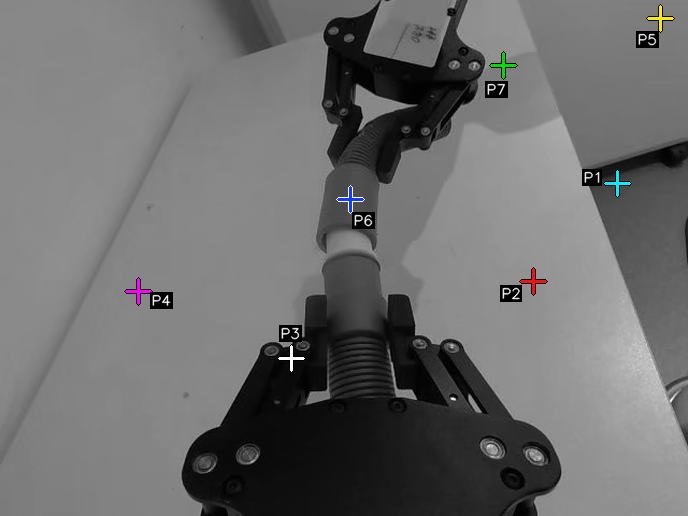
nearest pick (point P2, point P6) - point P6
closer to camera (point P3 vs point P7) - point P3
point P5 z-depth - 96.2 cm
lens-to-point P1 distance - 131.8 cm
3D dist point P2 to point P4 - 39.0 cm
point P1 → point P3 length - 149.2 cm
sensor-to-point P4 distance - 45.1 cm
